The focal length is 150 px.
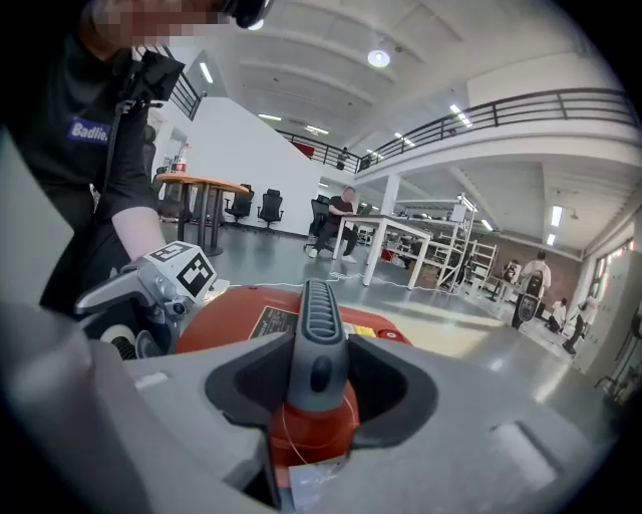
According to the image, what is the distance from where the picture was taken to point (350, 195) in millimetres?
2344

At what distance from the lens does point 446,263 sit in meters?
2.246

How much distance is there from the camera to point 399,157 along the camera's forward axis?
3161 mm

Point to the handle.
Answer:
[315, 311]

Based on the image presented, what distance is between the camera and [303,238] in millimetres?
4213

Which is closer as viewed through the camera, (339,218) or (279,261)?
(279,261)

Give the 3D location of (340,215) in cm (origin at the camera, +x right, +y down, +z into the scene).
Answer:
(28.5, -67.8, 238.1)

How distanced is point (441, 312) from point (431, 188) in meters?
4.384

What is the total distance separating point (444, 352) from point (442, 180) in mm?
4427

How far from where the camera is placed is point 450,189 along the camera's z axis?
339.5 centimetres

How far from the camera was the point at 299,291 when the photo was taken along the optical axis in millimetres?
1110

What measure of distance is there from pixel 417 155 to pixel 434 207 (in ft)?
4.229

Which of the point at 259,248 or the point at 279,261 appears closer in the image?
the point at 279,261

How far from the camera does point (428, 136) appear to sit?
8.513 ft

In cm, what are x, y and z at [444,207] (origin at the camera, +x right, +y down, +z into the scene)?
(258.0, -105.9, 260.6)

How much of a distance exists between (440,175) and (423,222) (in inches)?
66.40

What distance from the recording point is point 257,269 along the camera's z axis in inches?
52.92

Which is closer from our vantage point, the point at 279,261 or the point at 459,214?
the point at 279,261
